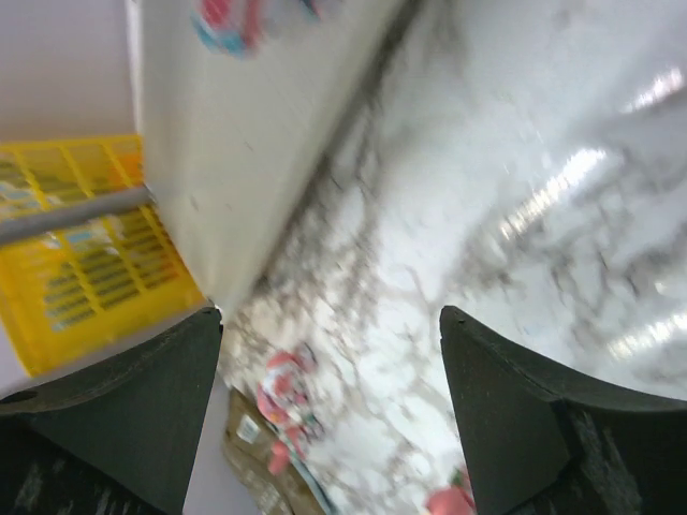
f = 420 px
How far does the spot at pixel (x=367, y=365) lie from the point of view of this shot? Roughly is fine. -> 39 centimeters
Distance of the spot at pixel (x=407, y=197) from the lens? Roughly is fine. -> 27 centimeters
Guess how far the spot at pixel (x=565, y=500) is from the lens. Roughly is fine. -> 7 centimeters
